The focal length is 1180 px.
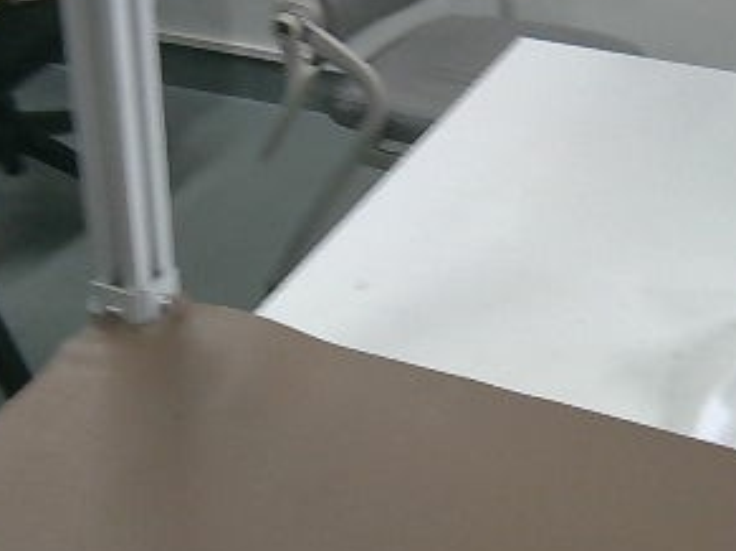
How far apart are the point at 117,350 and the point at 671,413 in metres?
0.327

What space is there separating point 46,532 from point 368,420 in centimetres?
17.1

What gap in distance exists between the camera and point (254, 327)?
71.2 centimetres

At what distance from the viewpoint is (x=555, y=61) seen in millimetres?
1131

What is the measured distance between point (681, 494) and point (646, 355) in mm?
186

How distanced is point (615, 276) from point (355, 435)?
0.986ft

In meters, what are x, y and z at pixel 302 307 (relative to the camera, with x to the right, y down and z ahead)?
(-0.043, 0.021, 0.778)

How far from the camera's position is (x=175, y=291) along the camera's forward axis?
72.1 centimetres

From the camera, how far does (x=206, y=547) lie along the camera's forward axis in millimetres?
538

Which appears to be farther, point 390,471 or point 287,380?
point 287,380

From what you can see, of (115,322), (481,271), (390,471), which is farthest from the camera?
(481,271)

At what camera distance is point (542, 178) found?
0.942m

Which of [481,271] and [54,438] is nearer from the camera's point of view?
[54,438]

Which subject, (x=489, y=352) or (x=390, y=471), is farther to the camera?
(x=489, y=352)

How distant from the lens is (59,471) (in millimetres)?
584

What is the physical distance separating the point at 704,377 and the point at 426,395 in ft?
0.642

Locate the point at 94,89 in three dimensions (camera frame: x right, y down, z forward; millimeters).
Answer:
(-148, -101, 645)

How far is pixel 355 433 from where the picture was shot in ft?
2.004

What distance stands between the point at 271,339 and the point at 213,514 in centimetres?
16.1

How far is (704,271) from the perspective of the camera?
0.837m

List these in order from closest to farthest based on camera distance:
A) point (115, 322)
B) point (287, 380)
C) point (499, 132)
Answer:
point (287, 380) < point (115, 322) < point (499, 132)

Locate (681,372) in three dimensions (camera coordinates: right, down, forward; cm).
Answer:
(19.7, 6.1, 73.4)

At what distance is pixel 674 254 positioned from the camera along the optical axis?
856 millimetres
